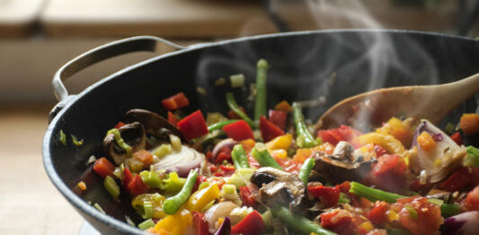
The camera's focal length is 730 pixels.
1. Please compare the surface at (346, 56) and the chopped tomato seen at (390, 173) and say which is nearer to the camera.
The chopped tomato seen at (390, 173).
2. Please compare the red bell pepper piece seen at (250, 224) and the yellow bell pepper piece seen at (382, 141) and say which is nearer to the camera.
The red bell pepper piece.
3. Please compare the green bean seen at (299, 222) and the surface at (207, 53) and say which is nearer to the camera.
The green bean seen at (299, 222).
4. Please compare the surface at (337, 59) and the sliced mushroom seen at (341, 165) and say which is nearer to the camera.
The sliced mushroom seen at (341, 165).
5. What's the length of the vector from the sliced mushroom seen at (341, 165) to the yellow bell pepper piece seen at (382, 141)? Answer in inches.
2.2 inches.
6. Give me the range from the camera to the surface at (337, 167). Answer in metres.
0.484 metres.
